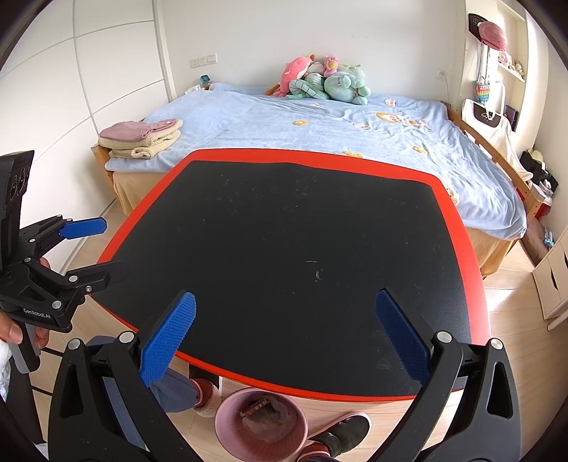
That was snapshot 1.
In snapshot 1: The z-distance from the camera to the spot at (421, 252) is 31.6 centimeters.
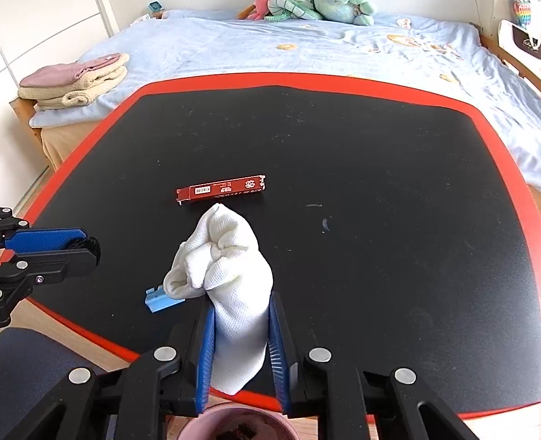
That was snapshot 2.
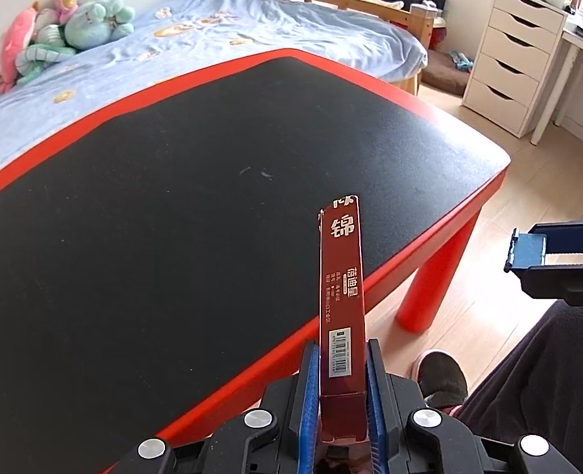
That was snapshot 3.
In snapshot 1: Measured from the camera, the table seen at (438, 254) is 30.8 centimeters away.
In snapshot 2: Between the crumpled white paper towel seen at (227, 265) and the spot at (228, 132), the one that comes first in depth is the crumpled white paper towel seen at (227, 265).
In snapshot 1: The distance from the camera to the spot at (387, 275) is 29.4 centimeters.
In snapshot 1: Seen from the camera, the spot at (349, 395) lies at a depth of 18.8 centimeters.
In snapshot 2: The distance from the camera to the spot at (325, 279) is 22.8 centimeters.
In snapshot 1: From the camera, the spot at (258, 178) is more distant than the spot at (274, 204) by 6.3 centimeters.
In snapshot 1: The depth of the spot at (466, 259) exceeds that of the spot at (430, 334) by 22.7 centimeters.
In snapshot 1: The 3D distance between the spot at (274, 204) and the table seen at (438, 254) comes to 31.6 centimeters.
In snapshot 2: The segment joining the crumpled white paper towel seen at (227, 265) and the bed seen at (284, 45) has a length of 94.4 centimeters.
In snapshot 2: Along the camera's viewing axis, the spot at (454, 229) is 24.7 centimeters out.
